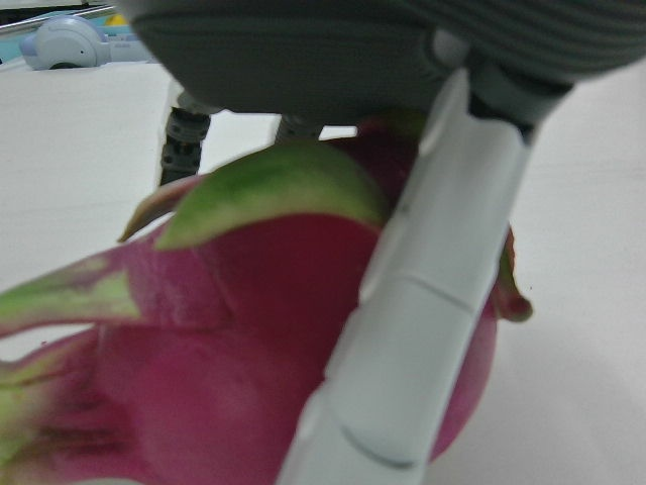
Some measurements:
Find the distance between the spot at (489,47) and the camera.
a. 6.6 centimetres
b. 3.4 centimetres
a
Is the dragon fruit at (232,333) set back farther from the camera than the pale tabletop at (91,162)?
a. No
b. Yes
a
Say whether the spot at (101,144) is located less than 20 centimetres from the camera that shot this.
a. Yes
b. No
b
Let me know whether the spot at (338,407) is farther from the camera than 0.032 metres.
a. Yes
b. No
a
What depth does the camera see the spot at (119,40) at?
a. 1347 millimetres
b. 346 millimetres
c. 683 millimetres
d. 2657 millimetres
c
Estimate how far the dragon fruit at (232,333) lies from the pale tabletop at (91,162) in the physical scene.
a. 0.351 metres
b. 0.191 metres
a
